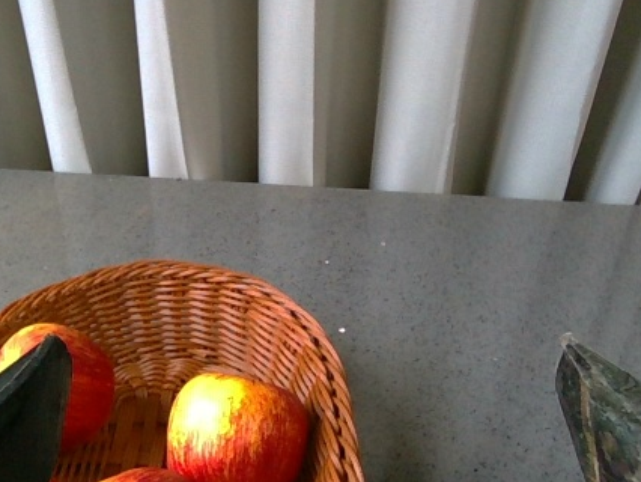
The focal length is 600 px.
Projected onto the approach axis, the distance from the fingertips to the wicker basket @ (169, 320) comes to 264 mm.
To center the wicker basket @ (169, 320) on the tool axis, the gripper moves 69 mm to the left and 200 mm down.
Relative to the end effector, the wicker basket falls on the left.
